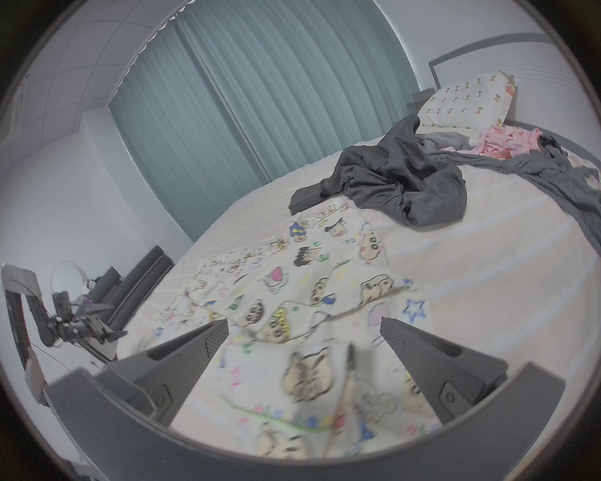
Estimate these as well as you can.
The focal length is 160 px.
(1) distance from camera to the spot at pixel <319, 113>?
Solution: It's about 118.7 centimeters away.
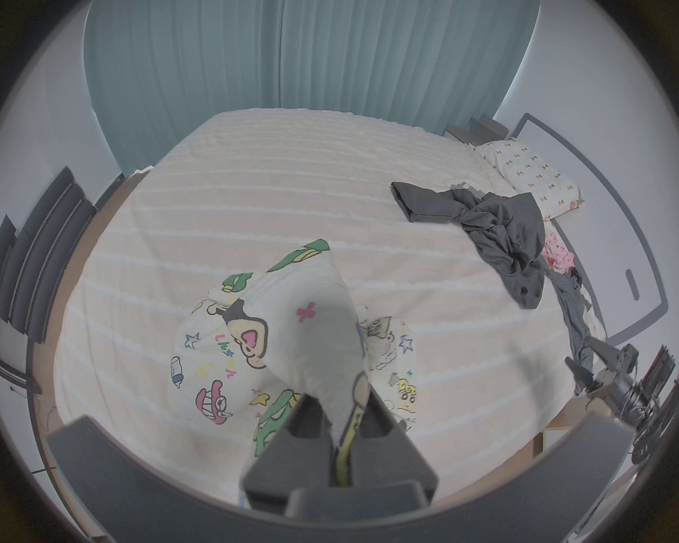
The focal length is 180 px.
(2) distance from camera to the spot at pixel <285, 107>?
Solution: It's about 95.8 centimeters away.
